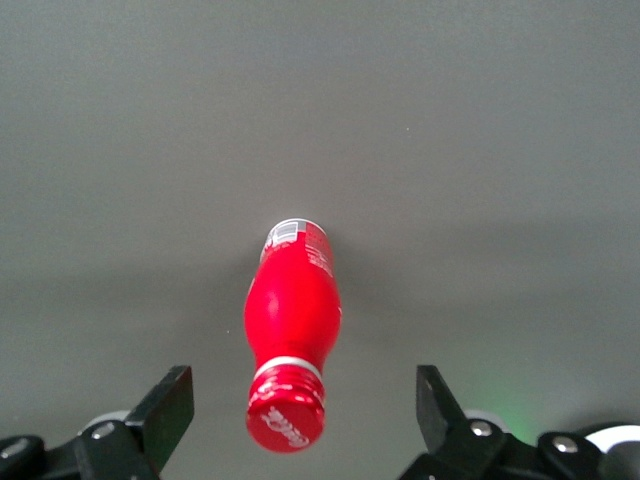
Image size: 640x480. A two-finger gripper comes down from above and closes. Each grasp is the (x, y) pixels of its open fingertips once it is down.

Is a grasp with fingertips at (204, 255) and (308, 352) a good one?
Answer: No

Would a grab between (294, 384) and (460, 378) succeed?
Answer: No

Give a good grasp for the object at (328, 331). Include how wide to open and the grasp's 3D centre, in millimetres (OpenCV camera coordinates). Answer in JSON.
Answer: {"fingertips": [[225, 352], [349, 349]], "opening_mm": 52, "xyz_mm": [-15, 47, 164]}

